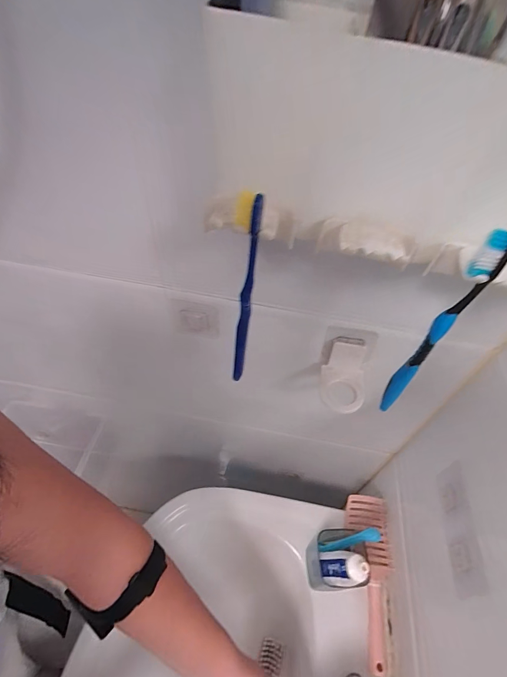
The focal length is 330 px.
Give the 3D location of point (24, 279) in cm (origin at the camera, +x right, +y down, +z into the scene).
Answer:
(-28.5, -7.2, 42.7)

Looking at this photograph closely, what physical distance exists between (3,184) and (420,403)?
1.817 feet

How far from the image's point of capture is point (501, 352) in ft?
1.181

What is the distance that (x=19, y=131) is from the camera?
291mm

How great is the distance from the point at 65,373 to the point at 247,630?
0.544 metres

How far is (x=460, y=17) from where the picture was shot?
6.81 inches

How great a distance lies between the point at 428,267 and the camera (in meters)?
0.231

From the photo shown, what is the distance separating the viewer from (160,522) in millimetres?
550

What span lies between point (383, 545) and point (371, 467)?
0.455 feet

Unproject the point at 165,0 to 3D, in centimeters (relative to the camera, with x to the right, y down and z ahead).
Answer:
(-3.2, -12.3, 12.8)

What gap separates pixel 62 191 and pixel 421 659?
0.749 m

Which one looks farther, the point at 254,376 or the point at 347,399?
the point at 254,376

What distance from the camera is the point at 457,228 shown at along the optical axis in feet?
0.687

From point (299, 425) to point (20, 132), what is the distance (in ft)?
1.679

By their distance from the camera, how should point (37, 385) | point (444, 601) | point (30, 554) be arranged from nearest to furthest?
point (30, 554)
point (444, 601)
point (37, 385)

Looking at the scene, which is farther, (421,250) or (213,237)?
(213,237)

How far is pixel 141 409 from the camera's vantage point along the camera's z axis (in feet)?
2.113

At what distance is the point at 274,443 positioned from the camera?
2.098ft

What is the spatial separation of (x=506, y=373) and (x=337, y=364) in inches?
7.74

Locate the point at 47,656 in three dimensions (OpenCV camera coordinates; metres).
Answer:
(-0.360, 0.560, 0.566)

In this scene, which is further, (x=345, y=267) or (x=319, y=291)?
(x=319, y=291)

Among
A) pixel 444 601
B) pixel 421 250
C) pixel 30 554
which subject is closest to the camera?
pixel 421 250

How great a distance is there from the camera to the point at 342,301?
0.351 meters
